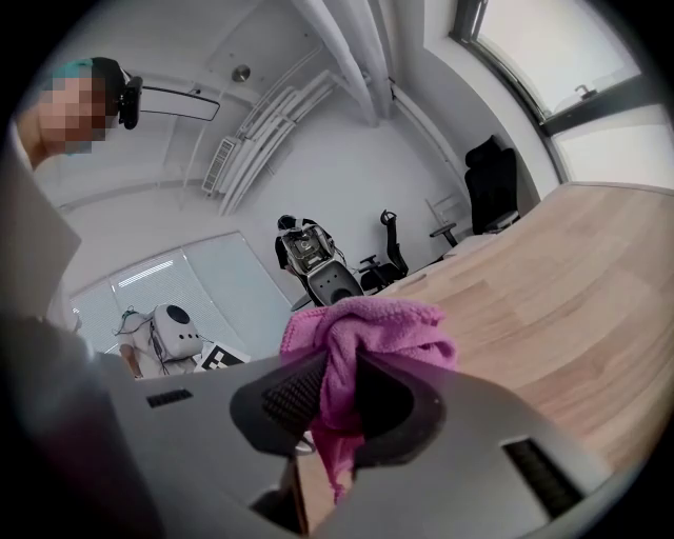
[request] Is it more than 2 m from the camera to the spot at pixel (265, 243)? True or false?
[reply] true
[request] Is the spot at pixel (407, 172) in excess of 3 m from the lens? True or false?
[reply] false
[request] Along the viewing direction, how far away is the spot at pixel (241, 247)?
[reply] 2.45 m
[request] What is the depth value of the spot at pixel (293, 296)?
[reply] 2.80 m
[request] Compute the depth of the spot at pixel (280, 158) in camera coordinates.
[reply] 2.11 m
